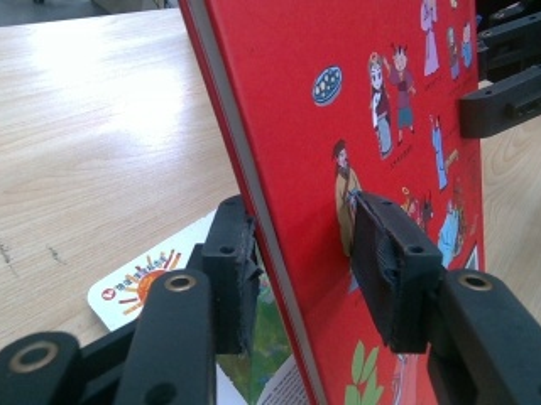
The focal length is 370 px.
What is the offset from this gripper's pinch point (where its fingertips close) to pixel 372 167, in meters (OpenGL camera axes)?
(0.023, 0.018, -0.001)

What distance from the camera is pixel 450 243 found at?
0.190 m

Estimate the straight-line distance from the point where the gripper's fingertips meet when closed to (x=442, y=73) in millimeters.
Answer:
118

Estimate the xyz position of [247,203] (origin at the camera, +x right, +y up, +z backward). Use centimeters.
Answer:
(-0.5, 0.0, -8.1)

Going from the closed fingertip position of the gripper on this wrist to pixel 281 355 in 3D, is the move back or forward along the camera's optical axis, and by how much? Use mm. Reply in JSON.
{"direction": "forward", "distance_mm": 84}

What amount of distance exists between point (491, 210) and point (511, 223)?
20mm

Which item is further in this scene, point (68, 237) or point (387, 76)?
point (68, 237)

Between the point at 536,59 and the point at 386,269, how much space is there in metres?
0.235

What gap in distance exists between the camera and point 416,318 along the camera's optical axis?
0.244 ft

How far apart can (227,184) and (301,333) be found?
20.4 centimetres

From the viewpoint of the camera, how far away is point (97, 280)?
205 mm

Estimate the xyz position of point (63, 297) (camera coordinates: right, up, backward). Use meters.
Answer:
(-0.111, -0.051, -0.194)

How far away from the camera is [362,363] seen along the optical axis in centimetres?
11.6

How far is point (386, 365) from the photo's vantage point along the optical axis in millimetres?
138

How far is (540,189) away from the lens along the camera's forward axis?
381mm

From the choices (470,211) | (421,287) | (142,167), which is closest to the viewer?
(421,287)

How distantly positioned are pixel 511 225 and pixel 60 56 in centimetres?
45.8

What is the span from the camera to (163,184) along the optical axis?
0.885 ft

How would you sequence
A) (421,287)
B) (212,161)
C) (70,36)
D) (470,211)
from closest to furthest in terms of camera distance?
(421,287) < (470,211) < (212,161) < (70,36)

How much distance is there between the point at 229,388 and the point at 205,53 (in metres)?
0.164

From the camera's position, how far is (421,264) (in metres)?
0.071

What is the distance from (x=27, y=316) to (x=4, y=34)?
1.086 feet

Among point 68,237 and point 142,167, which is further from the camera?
point 142,167

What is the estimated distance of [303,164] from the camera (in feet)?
0.282

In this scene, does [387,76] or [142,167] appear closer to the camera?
[387,76]

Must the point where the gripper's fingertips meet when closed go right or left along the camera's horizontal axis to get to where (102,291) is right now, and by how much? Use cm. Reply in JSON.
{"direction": "left", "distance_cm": 10.0}

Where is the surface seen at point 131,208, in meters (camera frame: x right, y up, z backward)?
(-0.095, -0.004, -0.247)
